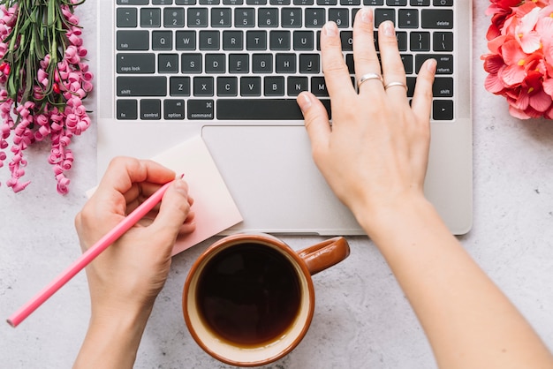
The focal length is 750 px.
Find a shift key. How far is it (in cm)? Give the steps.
Location: (141, 86)
Edge pixels: (117, 86), (166, 86)
Size in pixels = 166 - 117 = 49 px
Actual size: about 4.0 cm
Depth = focal length * actual size / size in pixels = 750 * 4.0 / 49 = 61.2 cm
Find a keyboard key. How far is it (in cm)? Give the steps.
Location: (258, 109)
Edge pixels: (216, 109), (300, 110)
Size in pixels = sqrt((300 - 216)^2 + (110 - 109)^2) = 84 px
Actual size: about 6.8 cm
Depth = focal length * actual size / size in pixels = 750 * 6.8 / 84 = 60.7 cm
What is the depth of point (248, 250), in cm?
58.3
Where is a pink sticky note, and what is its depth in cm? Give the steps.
Location: (201, 191)
Edge pixels: (182, 143), (215, 233)
Size in pixels = sqrt((215 - 182)^2 + (233 - 143)^2) = 96 px
Actual size: about 7.8 cm
Depth = focal length * actual size / size in pixels = 750 * 7.8 / 96 = 60.9 cm
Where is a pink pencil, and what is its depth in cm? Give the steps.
Location: (88, 257)
Edge pixels: (11, 324), (182, 176)
Size in pixels = sqrt((182 - 11)^2 + (324 - 176)^2) = 226 px
Actual size: about 15.8 cm
Depth = focal length * actual size / size in pixels = 750 * 15.8 / 226 = 52.4 cm
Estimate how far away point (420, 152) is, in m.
0.578
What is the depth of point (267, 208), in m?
0.603
